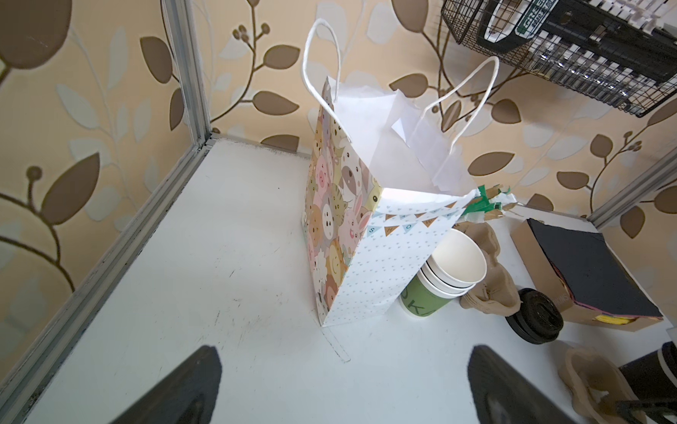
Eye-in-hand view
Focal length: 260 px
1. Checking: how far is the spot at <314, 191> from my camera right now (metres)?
About 0.410m
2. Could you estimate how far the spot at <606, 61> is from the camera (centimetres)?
About 37.8cm
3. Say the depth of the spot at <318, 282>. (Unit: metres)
About 0.385m
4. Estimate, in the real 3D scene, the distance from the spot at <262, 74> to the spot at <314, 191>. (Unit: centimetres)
About 34.0cm
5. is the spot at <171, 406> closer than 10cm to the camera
Yes
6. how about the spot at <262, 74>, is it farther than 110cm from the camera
No
